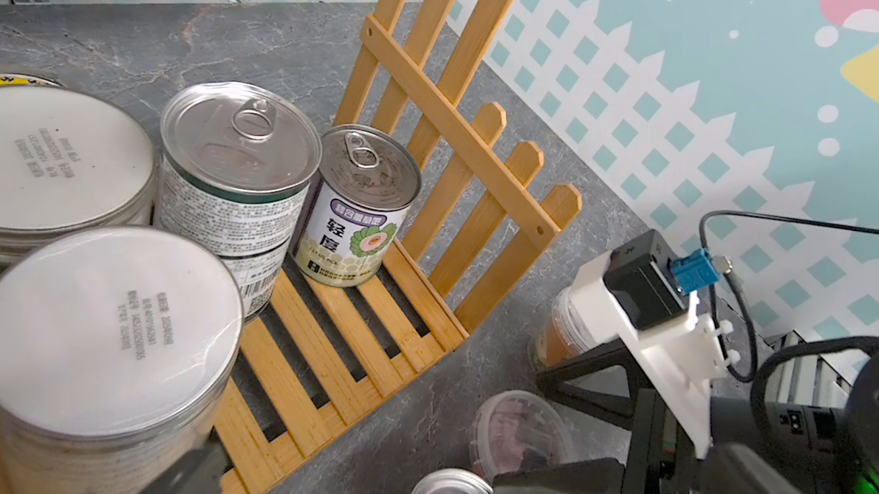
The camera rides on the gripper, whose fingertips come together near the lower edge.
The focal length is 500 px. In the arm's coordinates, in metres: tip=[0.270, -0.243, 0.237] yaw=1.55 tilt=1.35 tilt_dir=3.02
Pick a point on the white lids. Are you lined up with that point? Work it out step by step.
White lids: at (108, 330)
Spot straight below the gripper: below the image
Error right in the image: about -0.094 m
Error up in the image: about 0.069 m
Image right, in the arm's axes = (cos(yaw), sin(yaw)) = (cos(1.55), sin(1.55)) = (0.021, 1.000)
Image up, in the arm's axes = (-sin(yaw), cos(yaw)) = (-1.000, 0.021)
Move = error right * image right + error up * image up = -0.094 * (0.021, 1.000) + 0.069 * (-1.000, 0.021) = (-0.071, -0.093) m
New position = tip + move = (0.270, -0.243) + (-0.071, -0.093) = (0.199, -0.336) m
Distance to move = sqrt((-0.071)^2 + (-0.093)^2) = 0.117 m
Lined up (within 0.02 m)? 0.117 >= 0.02, so no
